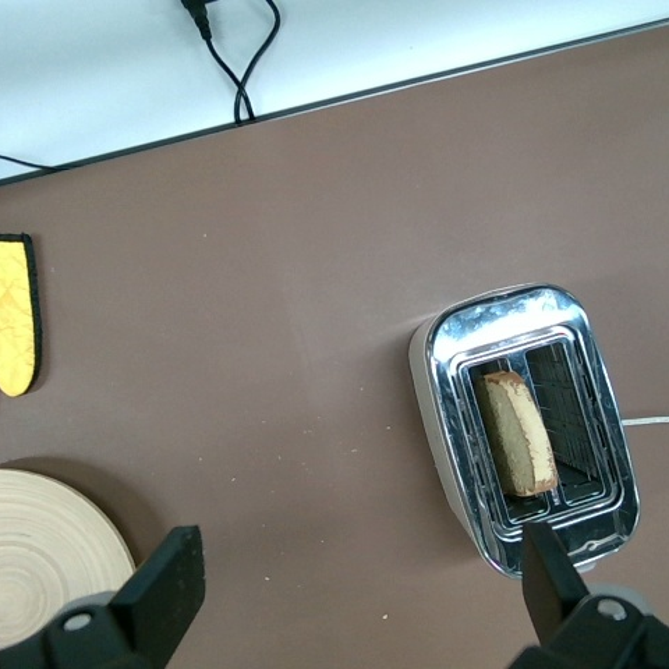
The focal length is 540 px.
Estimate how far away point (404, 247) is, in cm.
64.9
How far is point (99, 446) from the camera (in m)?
0.612
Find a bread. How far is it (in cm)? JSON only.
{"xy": [519, 434], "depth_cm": 42.8}
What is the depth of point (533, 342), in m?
0.464
